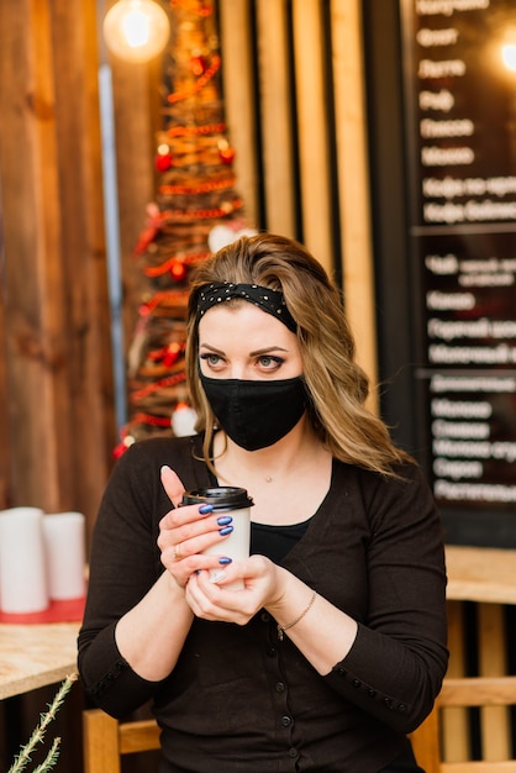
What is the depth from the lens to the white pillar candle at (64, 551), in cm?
424.0
